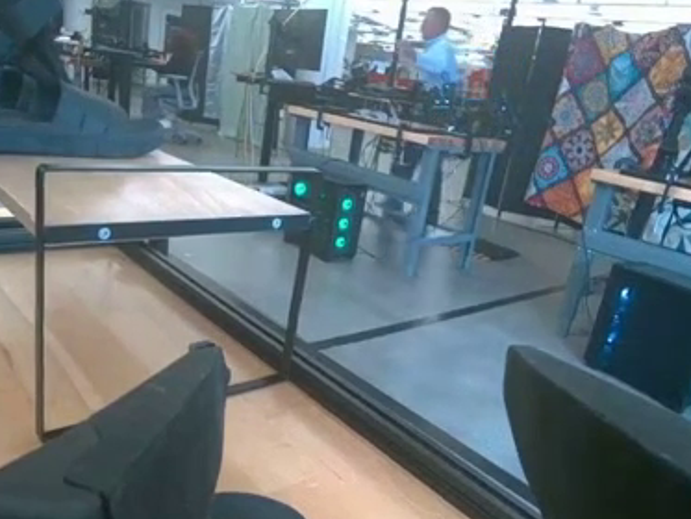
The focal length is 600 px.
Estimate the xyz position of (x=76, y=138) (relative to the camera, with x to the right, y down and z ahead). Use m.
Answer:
(-0.246, -0.111, 0.530)

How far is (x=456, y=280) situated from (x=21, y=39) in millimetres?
3245

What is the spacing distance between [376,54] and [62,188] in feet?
12.263

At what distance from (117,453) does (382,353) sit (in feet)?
8.108

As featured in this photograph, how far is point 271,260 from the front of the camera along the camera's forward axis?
3.378 metres

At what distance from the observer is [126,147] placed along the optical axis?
22.61 inches

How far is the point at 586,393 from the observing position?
8.5cm

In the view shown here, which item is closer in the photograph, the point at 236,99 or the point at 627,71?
the point at 236,99

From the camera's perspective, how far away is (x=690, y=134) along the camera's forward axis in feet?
10.033

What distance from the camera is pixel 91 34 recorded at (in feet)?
11.888

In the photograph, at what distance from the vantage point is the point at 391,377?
91.46 inches

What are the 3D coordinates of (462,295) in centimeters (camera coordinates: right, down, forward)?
(62.9, 20.1, 333.5)

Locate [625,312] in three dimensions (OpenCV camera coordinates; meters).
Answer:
(1.162, 0.224, 2.587)

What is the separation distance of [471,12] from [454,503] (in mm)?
4082

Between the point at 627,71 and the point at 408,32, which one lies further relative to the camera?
the point at 627,71

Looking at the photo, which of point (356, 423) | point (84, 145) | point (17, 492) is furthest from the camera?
point (84, 145)

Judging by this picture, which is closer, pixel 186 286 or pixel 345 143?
pixel 186 286

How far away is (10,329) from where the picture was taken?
0.507 meters

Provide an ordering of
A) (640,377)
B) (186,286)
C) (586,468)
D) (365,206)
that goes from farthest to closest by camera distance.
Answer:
(365,206)
(640,377)
(186,286)
(586,468)

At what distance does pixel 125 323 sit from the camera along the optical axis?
560 millimetres

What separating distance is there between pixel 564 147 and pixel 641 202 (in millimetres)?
2332

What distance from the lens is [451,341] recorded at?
8.924 feet

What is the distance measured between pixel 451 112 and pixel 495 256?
44.15 inches
